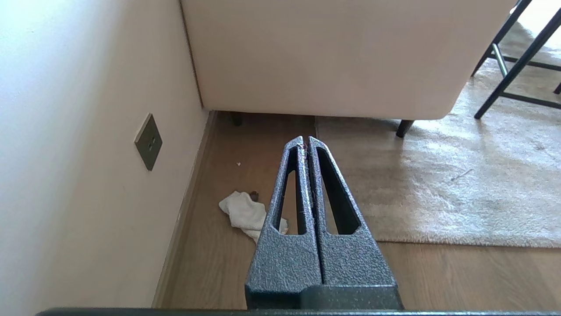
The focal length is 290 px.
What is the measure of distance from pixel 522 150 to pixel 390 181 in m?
0.593

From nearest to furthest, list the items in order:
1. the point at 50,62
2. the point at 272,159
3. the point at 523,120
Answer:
the point at 50,62 < the point at 272,159 < the point at 523,120

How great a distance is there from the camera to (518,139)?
3.762 ft

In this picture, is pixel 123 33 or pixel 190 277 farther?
pixel 190 277

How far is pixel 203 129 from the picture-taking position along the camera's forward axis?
998 mm

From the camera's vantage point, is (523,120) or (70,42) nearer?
(70,42)

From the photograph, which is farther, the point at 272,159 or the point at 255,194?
the point at 272,159

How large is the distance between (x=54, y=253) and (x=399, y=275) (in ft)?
2.511

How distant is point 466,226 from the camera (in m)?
0.876

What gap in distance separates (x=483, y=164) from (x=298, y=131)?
2.275 ft

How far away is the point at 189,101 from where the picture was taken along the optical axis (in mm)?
821

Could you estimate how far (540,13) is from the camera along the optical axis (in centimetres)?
200.1

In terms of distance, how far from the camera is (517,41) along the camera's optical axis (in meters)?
1.717

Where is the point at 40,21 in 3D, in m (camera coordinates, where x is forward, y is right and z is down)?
(0.299, -0.249, -0.149)

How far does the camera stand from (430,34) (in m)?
0.756

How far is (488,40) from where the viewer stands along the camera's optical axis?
0.767 metres

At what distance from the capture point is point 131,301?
1.761ft

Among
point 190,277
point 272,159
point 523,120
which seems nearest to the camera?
point 190,277

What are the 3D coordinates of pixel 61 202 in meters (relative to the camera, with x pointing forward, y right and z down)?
(0.341, -0.259, 0.046)

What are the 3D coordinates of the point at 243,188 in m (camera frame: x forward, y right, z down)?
(0.948, -0.119, 0.081)

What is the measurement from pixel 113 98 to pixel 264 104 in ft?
1.818

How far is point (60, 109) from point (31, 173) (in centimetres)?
8.1

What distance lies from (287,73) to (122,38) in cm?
49.0
